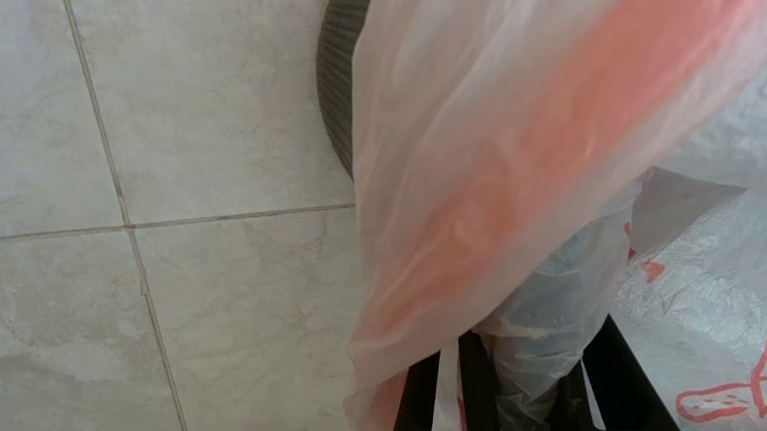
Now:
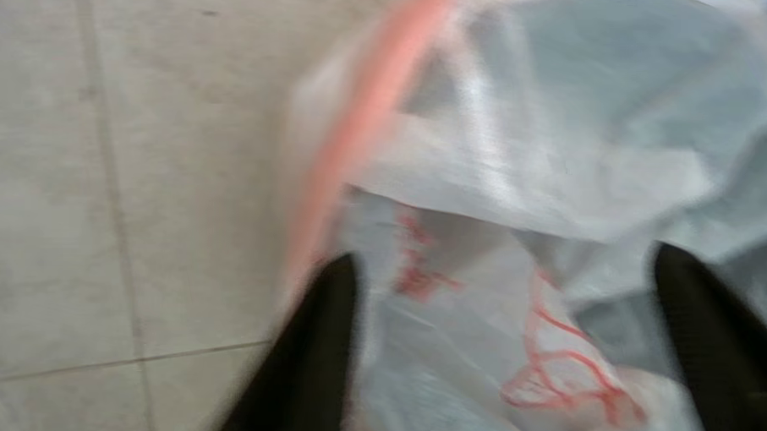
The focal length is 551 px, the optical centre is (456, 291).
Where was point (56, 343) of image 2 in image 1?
[15, 200]
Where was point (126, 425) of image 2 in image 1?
[119, 304]
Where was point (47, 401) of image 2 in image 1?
[16, 273]
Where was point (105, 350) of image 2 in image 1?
[81, 211]
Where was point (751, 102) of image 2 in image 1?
out of view
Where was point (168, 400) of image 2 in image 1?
[168, 277]
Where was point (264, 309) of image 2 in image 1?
[282, 168]
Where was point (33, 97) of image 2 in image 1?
out of view
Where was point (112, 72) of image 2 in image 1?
out of view
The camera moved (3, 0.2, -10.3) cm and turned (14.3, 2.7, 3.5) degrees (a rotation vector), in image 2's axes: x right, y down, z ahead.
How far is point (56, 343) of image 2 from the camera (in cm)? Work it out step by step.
Match in image 1: (15, 200)
Lens distortion: small
With the camera's turn undone = (15, 200) rotated by (-14.3, -2.7, -3.5) degrees = (-28, 366)
Shift in x = -28 - 56 = -84 px
Pixels from centre = -28 - 456 = -484 px
Depth = (focal length * move right - pixels from centre * move ahead) / shift = (551 * 3 - (-484) * (-10.3)) / (-84) = (1653 - 4985.2) / (-84) = -3332.2 / (-84) = 39.7 cm
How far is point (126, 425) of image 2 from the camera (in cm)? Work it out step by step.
Match in image 1: (119, 304)
Lens distortion: small
With the camera's turn undone = (119, 304) rotated by (-14.3, -2.7, -3.5) degrees = (72, 472)
Shift in x = 72 - 126 = -54 px
Pixels from centre = 72 - 456 = -384 px
Depth = (focal length * move right - pixels from centre * move ahead) / shift = (551 * 3 - (-384) * (-10.3)) / (-54) = (1653 - 3955.2) / (-54) = -2302.2 / (-54) = 42.6 cm
